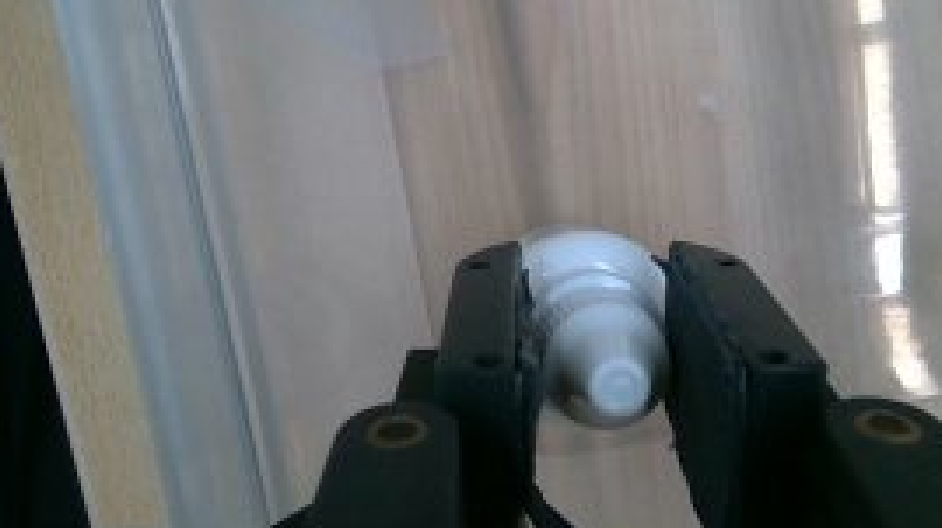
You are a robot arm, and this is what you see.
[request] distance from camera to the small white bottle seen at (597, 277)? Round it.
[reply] The camera's distance to the small white bottle seen at (597, 277) comes out to 10cm.
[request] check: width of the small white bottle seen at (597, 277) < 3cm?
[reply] Yes.
